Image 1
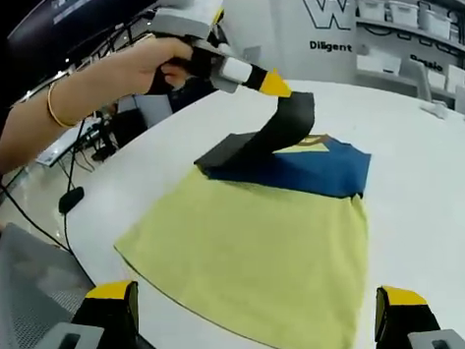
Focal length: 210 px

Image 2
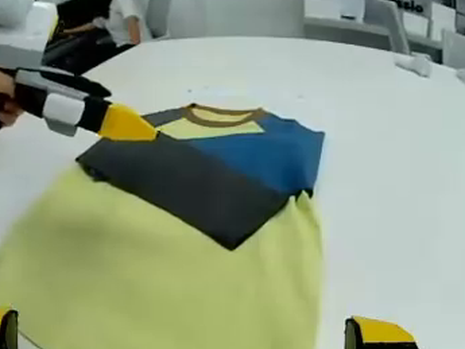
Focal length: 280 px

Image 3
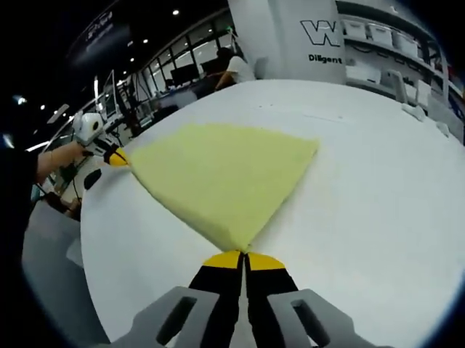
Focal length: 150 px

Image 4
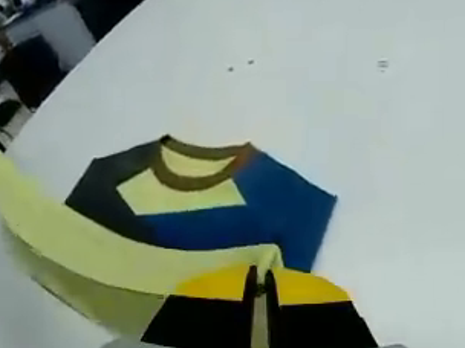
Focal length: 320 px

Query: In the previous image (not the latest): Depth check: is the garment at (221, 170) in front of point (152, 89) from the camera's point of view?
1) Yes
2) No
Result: 1) Yes
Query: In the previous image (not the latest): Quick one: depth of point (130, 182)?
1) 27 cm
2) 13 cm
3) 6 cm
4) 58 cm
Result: 1) 27 cm
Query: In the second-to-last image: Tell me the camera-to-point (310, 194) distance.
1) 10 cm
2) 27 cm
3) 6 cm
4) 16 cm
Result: 4) 16 cm
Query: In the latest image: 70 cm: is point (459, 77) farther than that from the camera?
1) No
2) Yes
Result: 1) No
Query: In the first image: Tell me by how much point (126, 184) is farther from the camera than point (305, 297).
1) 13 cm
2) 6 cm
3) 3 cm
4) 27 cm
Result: 4) 27 cm
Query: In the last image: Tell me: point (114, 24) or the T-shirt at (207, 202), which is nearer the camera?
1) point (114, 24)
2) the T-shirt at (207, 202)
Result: 2) the T-shirt at (207, 202)
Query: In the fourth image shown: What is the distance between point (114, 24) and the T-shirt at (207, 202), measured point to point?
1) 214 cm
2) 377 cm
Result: 1) 214 cm
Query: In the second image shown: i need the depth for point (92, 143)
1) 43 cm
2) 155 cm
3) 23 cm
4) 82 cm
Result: 1) 43 cm
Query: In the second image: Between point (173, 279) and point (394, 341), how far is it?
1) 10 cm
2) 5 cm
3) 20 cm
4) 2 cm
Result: 3) 20 cm
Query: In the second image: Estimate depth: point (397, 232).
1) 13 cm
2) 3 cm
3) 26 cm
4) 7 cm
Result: 3) 26 cm
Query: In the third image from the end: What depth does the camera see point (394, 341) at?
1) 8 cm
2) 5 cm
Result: 1) 8 cm
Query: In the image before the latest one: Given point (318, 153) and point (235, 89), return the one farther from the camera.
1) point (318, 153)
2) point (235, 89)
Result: 2) point (235, 89)
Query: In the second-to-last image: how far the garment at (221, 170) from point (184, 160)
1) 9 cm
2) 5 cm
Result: 1) 9 cm
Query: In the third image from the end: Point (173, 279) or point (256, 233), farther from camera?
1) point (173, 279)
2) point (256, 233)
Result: 2) point (256, 233)
